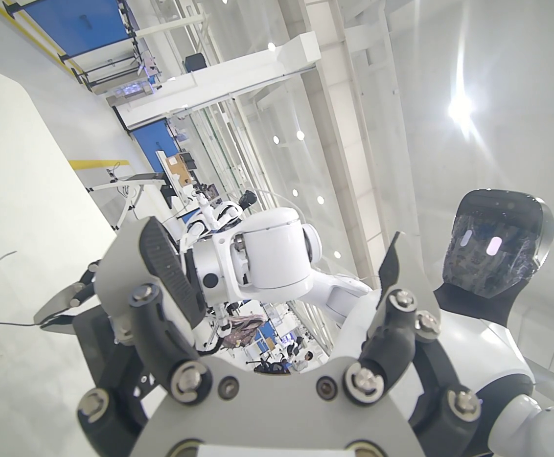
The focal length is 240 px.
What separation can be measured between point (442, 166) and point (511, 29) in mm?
2252

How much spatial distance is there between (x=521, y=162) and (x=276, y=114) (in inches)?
214.23

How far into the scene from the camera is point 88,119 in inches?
123.80

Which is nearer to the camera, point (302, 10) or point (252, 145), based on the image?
point (302, 10)

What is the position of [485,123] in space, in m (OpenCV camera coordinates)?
(3.205, -1.614, 3.332)

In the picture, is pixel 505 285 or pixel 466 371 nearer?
pixel 466 371

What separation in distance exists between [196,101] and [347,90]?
3.626m

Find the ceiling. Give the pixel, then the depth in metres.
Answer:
[401,63], 4.060 metres

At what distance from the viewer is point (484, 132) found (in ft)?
11.162

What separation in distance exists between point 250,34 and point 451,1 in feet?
14.726

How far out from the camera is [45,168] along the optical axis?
18.93 inches

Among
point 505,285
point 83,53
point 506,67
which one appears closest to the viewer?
point 505,285

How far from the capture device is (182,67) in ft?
19.102

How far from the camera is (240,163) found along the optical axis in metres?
7.009

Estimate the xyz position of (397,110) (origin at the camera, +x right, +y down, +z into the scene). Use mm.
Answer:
(2406, -2364, 4538)

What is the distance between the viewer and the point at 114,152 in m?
3.673

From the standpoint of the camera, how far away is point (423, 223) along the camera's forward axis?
523.1 cm

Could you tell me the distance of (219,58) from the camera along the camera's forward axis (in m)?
5.796
